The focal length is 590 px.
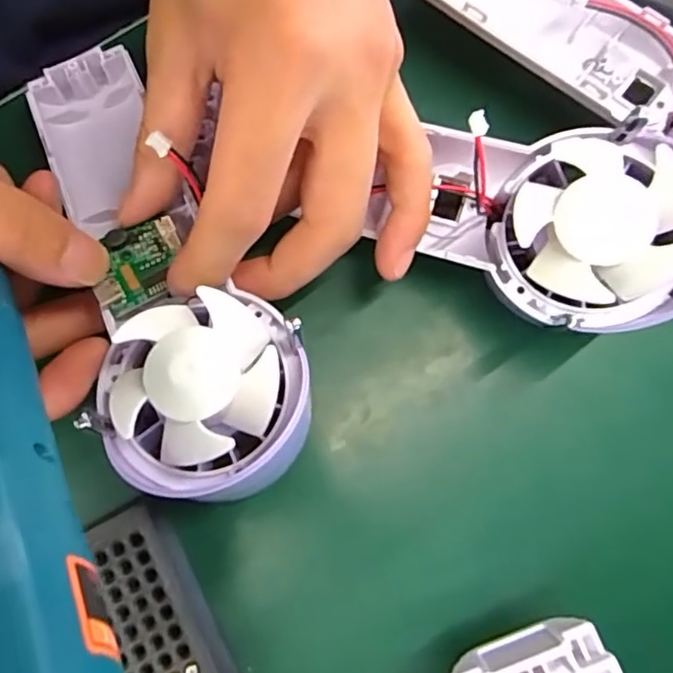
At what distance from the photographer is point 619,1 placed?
21.7cm

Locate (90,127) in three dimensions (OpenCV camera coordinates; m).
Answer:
(-0.098, -0.083, 0.220)

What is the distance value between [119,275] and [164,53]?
71 mm

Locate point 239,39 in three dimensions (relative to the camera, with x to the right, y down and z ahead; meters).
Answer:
(-0.024, -0.074, 0.140)

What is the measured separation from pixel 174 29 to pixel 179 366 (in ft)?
0.318

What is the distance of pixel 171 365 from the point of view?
6.27 inches

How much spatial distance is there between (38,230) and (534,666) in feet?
0.592

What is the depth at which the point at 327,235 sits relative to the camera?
0.573 feet

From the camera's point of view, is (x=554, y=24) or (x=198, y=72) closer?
(x=198, y=72)

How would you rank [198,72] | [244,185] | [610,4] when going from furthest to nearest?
[610,4], [198,72], [244,185]

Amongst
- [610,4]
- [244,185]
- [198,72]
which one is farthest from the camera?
[610,4]

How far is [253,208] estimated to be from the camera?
0.150 meters

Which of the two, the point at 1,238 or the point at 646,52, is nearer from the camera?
the point at 1,238

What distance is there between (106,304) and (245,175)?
0.071m

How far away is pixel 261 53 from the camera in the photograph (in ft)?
0.452

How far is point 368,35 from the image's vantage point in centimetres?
15.1

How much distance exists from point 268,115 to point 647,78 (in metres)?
0.159

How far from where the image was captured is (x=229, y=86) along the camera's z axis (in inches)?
5.65

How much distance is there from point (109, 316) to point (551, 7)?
0.200 metres

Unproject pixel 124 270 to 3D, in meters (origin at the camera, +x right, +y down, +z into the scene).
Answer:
(-0.070, -0.022, 0.189)

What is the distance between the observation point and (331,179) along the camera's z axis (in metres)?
0.166

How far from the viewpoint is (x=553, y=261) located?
181 mm

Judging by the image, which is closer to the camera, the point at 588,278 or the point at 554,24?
the point at 588,278
